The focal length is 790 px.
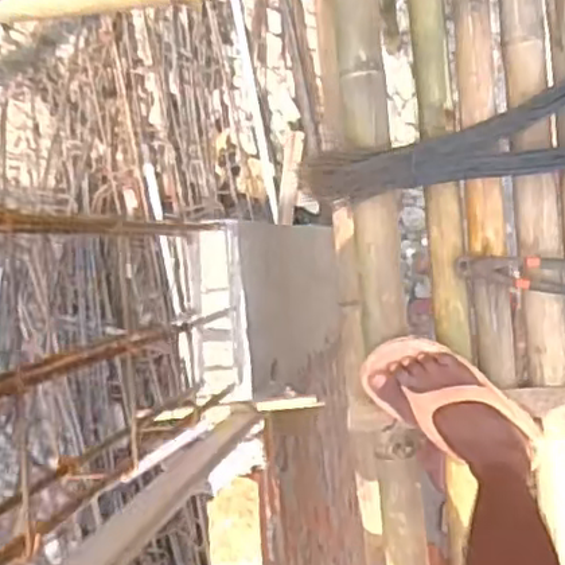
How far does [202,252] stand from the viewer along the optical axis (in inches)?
45.12

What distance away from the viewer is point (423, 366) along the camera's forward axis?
982mm

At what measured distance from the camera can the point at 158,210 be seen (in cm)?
290.2

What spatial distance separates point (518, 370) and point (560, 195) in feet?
0.76

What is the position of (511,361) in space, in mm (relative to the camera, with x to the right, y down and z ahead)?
(300, 103, 1016)

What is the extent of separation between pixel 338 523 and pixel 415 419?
82.4cm

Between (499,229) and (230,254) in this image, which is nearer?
(499,229)

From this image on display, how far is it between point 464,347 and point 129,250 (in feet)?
6.68

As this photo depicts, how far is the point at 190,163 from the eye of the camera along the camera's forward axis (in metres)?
2.91

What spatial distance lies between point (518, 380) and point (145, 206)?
82.27 inches

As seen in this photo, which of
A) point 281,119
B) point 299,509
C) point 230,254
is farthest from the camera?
point 281,119

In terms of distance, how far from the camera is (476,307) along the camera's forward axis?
1013 millimetres

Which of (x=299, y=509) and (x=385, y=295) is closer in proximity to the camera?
(x=385, y=295)

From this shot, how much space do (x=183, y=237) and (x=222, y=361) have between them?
0.18 m

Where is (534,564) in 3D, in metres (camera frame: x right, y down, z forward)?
(0.217, 0.244, 0.659)

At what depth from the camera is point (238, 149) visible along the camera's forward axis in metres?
2.90

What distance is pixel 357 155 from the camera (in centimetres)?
99.9

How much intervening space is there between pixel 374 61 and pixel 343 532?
111.8 cm

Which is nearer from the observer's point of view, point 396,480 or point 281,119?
point 396,480

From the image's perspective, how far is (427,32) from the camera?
98.3 cm

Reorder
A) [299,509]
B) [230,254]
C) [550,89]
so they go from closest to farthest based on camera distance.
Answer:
[550,89] < [230,254] < [299,509]

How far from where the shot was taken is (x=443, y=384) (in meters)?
0.97

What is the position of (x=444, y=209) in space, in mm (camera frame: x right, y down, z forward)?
(208, -94, 1010)
